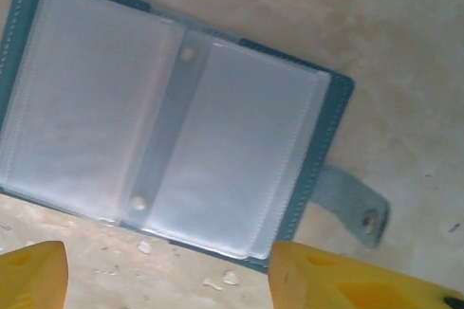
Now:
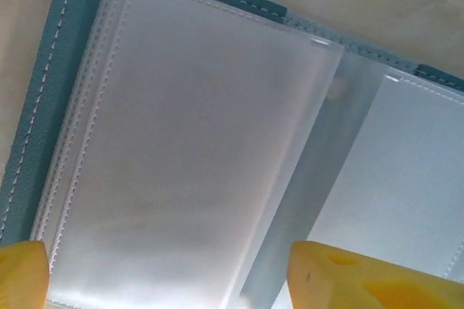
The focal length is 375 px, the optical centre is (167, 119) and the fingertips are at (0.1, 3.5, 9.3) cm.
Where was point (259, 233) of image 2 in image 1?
[140, 147]
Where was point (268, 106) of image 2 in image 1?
[140, 64]
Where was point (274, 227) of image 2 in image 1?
[151, 144]
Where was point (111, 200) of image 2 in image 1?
[45, 121]
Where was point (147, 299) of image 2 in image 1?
[71, 190]
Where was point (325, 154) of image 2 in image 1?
[180, 95]
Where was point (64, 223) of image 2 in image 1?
[17, 135]
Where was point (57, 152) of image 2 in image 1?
[13, 91]
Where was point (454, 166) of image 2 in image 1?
[268, 104]
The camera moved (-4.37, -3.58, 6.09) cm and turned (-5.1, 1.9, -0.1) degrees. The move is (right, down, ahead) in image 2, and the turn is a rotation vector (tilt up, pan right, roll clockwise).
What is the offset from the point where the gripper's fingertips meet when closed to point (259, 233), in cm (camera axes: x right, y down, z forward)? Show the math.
Same point in image 1: (140, 147)
Lens distortion: small
With the camera's turn undone = (140, 147) rotated by (5.1, -1.9, 0.1) degrees = (128, 114)
Shift in x = 128 - 259 = -131 px
Pixels from centre = 128 - 167 = -39 px
Depth = (focal length * move right - pixels from centre * move ahead) / shift = (375 * (-4.37) - (-39) * 6.09) / (-131) = (-1638.75 - (-237.51)) / (-131) = -1401.24 / (-131) = 10.7 cm
Right of the camera = (x - centre x) * depth / focal length = (259 - 167) * 10.7 / 375 = 2.6 cm
Down from the camera = (y - centre y) * depth / focal length = (233 - 119) * 10.7 / 375 = 3.3 cm
From the fingertips = (right, down, depth) - fingertips = (2.6, 3.3, 10.7) - (0.1, 3.5, 9.3) = (2.5, -0.2, 1.4) cm
Would closing now pinch that exact spot? maybe
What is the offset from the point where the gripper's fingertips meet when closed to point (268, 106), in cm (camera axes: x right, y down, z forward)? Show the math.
Same point in image 1: (140, 64)
Lens distortion: small
With the camera's turn undone = (140, 64) rotated by (5.1, -1.9, 0.1) degrees = (127, 29)
Shift in x = 127 - 268 = -141 px
Pixels from centre = 127 - 167 = -40 px
Depth = (focal length * move right - pixels from centre * move ahead) / shift = (375 * (-4.37) - (-40) * 6.09) / (-141) = (-1638.75 - (-243.6)) / (-141) = -1395.15 / (-141) = 9.9 cm
Right of the camera = (x - centre x) * depth / focal length = (268 - 167) * 9.9 / 375 = 2.7 cm
Down from the camera = (y - centre y) * depth / focal length = (106 - 119) * 9.9 / 375 = -0.3 cm
From the fingertips = (right, down, depth) - fingertips = (2.7, -0.3, 9.9) - (0.1, 3.5, 9.3) = (2.6, -3.8, 0.6) cm
Would closing now pinch that exact spot? no
